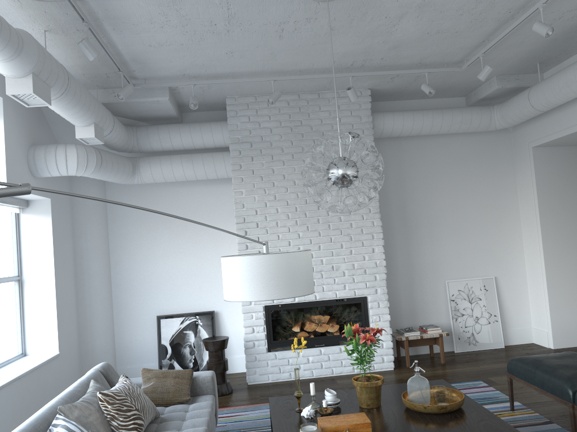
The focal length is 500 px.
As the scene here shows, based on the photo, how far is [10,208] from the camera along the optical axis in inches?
192

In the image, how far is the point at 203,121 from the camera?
20.3ft

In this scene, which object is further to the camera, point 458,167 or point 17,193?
point 458,167

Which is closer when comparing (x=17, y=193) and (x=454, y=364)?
(x=17, y=193)

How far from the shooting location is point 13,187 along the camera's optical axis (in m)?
1.28

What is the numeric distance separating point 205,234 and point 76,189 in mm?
1571

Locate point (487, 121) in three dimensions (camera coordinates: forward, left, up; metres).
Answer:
(6.00, -2.39, 1.13)

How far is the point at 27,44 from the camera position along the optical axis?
10.1 ft

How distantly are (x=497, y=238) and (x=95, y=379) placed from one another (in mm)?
5030

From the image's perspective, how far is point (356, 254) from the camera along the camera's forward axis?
18.6 feet

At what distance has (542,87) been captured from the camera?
5.07m

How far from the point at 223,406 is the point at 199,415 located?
152 centimetres

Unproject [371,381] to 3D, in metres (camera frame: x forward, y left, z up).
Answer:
(3.25, -0.54, -1.08)

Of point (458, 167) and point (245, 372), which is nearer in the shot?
point (245, 372)

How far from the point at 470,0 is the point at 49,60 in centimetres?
306

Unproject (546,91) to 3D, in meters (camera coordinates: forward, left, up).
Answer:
(5.00, -2.59, 1.25)

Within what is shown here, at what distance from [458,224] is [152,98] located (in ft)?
13.1

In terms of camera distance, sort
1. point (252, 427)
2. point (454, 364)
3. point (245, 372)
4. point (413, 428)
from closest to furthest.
point (413, 428)
point (252, 427)
point (454, 364)
point (245, 372)

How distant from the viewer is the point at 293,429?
9.71 ft

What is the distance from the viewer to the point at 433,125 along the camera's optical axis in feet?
19.5

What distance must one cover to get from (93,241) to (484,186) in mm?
4875

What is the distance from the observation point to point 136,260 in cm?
602

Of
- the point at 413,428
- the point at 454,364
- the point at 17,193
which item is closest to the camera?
the point at 17,193
